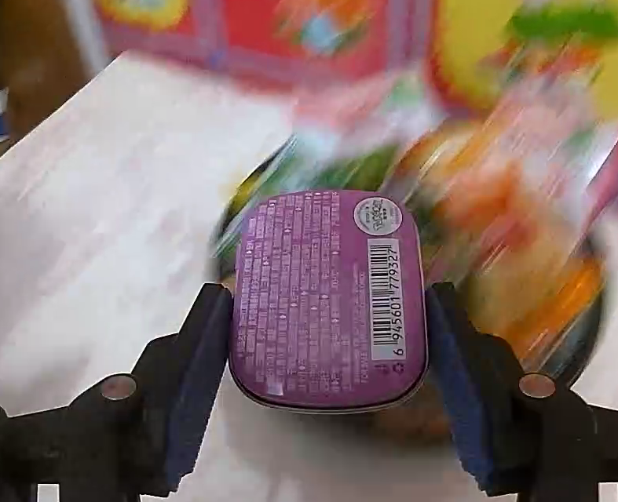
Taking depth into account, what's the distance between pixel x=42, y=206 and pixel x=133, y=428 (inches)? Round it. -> Approximately 9 inches.
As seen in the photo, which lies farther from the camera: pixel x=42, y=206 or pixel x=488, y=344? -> Pixel x=42, y=206 sits farther back.
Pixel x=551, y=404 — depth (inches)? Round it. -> Around 3 inches.
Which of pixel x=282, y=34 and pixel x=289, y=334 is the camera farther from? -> It's pixel x=282, y=34.
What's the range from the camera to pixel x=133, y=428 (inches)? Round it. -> Looks like 3 inches.
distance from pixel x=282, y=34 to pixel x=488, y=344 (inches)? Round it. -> That's roughly 10 inches.
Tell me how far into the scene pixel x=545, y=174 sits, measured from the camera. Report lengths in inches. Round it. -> The depth is 7 inches.
